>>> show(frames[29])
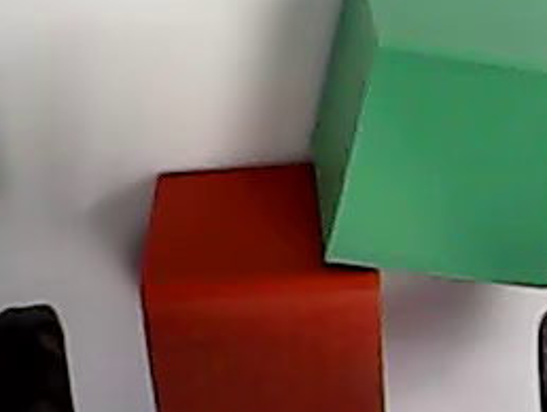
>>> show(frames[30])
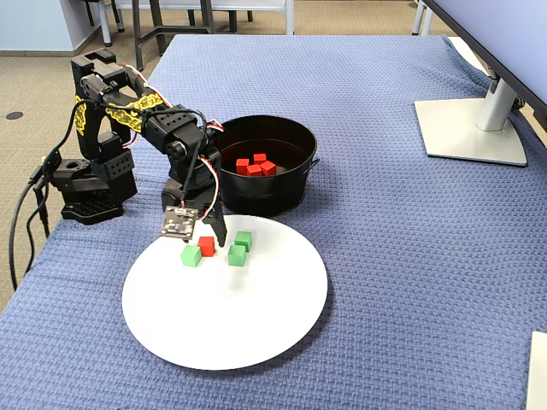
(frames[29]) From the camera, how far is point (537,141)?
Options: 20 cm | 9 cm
9 cm

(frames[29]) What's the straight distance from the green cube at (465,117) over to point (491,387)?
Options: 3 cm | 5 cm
5 cm

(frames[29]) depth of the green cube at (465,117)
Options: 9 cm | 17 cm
9 cm

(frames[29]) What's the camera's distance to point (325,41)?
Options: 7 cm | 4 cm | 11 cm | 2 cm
11 cm

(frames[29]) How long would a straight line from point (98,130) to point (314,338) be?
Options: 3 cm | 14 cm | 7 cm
3 cm

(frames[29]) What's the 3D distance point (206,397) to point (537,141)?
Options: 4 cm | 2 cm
4 cm

